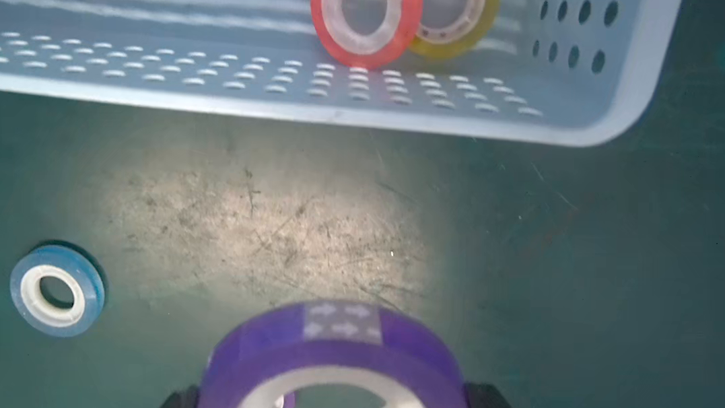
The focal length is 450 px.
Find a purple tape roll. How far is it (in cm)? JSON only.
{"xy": [317, 342], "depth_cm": 7.4}
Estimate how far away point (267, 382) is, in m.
0.079
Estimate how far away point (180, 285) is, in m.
0.267
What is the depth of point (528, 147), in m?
0.229
